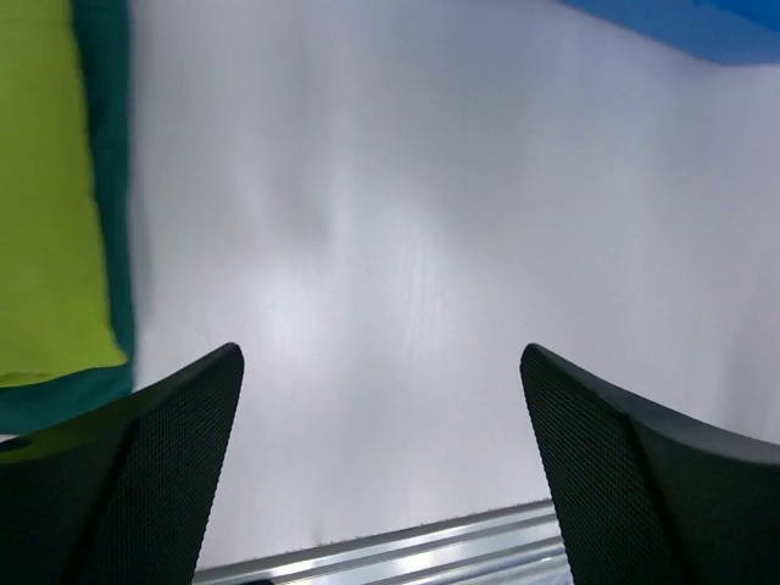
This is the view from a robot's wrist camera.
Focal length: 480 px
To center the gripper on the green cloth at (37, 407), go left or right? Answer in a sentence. Relative to my fingers, the green cloth at (37, 407) is on my left.
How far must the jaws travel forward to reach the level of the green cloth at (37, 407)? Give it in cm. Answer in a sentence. Along the gripper's pointing direction, the green cloth at (37, 407) lies ahead of the fingertips by 4.9 centimeters.
